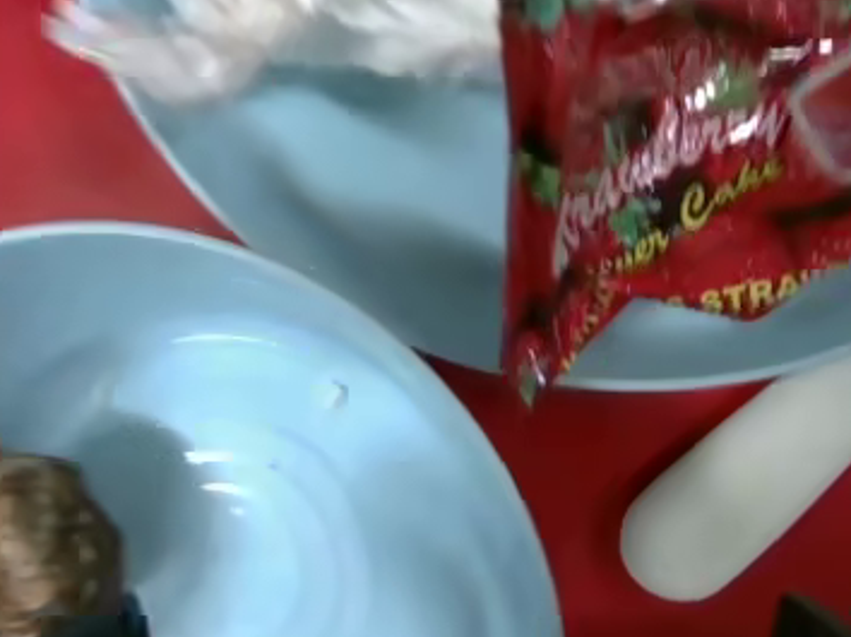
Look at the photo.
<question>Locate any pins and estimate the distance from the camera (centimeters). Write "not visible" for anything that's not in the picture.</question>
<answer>not visible</answer>
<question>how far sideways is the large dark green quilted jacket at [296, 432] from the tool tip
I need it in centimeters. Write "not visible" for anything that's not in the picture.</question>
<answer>not visible</answer>
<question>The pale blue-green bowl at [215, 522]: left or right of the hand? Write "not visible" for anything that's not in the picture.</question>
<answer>Left</answer>
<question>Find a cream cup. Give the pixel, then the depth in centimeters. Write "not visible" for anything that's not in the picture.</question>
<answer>not visible</answer>
